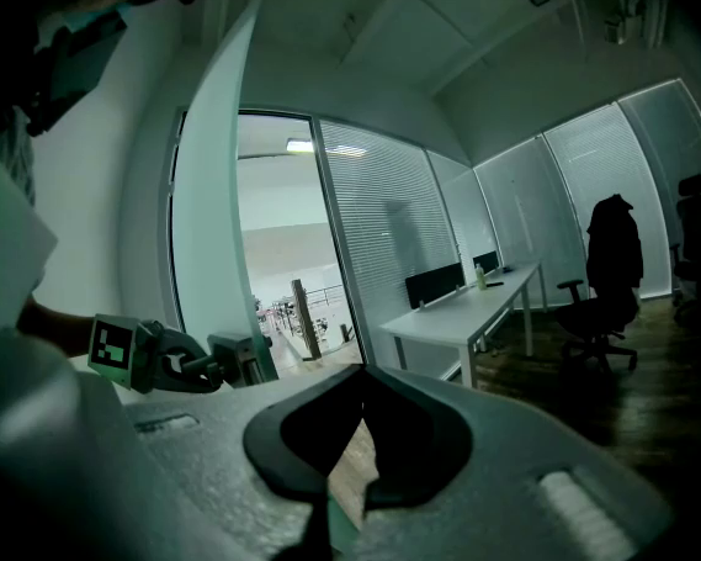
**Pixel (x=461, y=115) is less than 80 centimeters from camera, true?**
nope

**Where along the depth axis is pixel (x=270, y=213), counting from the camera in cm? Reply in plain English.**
Close to 263 centimeters.

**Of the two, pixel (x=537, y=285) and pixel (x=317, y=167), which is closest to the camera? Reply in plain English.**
Pixel (x=317, y=167) is nearer.

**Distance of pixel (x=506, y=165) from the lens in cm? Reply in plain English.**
Roughly 175 centimeters from the viewpoint.

